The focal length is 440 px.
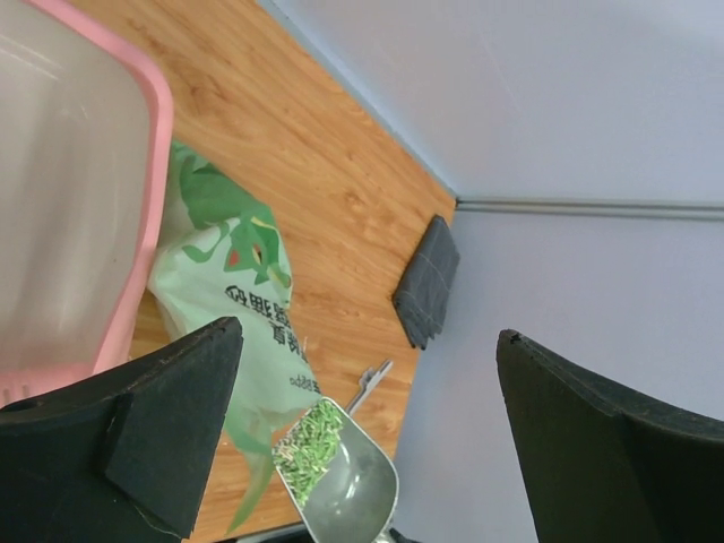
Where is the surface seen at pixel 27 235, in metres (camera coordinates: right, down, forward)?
(-0.312, -0.036, 0.398)

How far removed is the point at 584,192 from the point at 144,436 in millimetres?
976

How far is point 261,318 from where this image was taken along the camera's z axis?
0.425 meters

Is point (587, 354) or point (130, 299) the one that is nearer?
point (130, 299)

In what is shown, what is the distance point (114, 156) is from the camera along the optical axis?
43.0cm

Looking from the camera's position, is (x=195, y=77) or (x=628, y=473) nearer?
(x=628, y=473)

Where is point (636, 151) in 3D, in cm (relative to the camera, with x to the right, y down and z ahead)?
(43.9, -20.5, 71.8)

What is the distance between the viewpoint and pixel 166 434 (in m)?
0.097

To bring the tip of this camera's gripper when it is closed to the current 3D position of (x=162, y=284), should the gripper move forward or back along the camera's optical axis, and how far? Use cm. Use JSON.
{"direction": "forward", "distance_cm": 19.3}

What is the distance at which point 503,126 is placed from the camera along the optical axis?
75.0cm

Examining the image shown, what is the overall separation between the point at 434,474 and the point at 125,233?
828 millimetres

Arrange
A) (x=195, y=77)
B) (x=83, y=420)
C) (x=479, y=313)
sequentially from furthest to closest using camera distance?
(x=479, y=313), (x=195, y=77), (x=83, y=420)

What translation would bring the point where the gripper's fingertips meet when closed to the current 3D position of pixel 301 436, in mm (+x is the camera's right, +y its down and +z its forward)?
(-44, 88, 143)

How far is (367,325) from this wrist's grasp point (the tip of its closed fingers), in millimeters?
698

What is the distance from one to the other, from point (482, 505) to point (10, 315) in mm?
874

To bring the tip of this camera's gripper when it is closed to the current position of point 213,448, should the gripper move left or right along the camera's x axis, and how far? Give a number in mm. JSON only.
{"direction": "left", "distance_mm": 44}

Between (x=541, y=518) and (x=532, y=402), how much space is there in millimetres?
28

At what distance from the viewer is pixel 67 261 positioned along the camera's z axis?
424 mm

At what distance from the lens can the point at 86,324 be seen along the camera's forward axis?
42.8 centimetres

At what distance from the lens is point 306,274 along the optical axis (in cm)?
69.6

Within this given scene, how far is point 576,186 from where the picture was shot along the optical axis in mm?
888

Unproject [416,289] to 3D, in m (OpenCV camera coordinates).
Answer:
(0.100, 0.028, 0.922)

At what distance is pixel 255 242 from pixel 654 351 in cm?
75.5

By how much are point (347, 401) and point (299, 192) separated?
15.65 inches

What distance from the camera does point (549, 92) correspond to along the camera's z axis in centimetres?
63.6

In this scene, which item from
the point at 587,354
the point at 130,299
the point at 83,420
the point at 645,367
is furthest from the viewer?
the point at 587,354

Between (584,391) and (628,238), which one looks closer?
(584,391)
